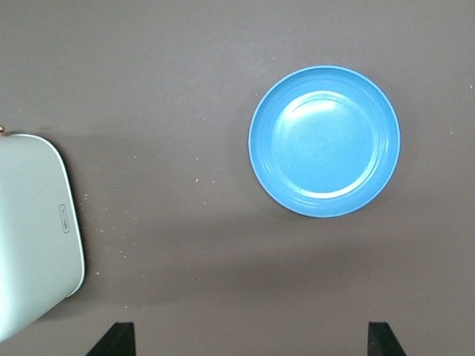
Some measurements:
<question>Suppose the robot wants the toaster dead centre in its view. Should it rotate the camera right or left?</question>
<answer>left</answer>
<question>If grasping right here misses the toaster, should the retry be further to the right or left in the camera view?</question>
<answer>left</answer>
